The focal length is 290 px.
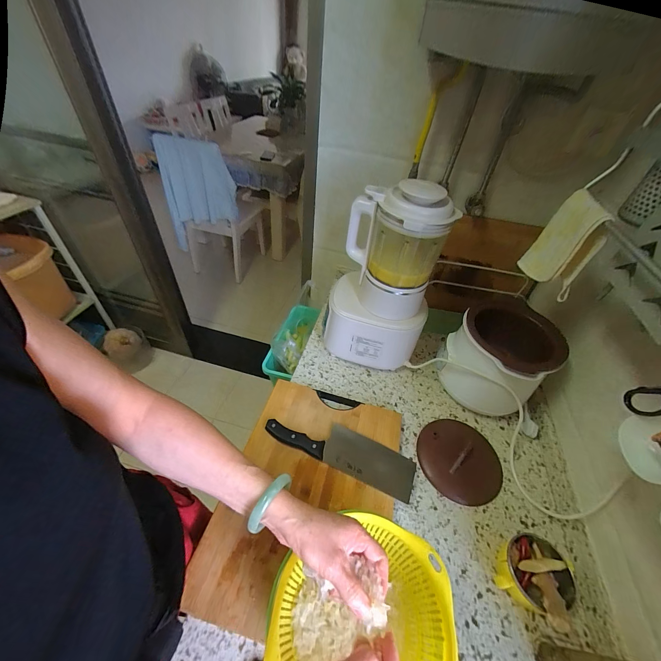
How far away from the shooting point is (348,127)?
694 millimetres

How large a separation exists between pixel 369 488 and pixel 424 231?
1.526ft

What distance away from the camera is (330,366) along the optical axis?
28.88 inches

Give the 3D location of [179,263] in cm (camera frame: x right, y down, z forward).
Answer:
(-109.3, -48.4, 207.2)

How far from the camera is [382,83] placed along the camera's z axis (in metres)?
0.567

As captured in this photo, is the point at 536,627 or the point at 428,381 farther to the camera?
the point at 428,381

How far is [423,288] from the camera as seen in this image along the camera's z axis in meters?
0.602

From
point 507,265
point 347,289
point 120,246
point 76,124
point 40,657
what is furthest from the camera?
point 120,246

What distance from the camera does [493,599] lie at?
44.7 cm

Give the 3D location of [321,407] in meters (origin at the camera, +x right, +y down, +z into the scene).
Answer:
(-0.019, 0.168, 0.627)

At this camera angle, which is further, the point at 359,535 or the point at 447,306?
the point at 447,306

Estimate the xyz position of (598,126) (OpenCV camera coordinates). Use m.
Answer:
(0.550, -0.418, 0.587)

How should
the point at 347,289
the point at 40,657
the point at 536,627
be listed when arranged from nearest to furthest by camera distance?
the point at 40,657
the point at 536,627
the point at 347,289

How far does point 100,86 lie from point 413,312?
1112 mm

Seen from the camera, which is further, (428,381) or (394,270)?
(428,381)

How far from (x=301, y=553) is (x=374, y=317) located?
44.0cm

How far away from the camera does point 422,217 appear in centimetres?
48.1

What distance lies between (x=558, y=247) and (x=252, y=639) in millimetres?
750

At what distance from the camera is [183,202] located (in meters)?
1.744

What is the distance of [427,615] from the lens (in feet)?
1.232

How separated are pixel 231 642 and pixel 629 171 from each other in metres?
1.101

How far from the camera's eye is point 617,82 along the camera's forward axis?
0.506 m

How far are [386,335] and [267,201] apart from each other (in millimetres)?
1990
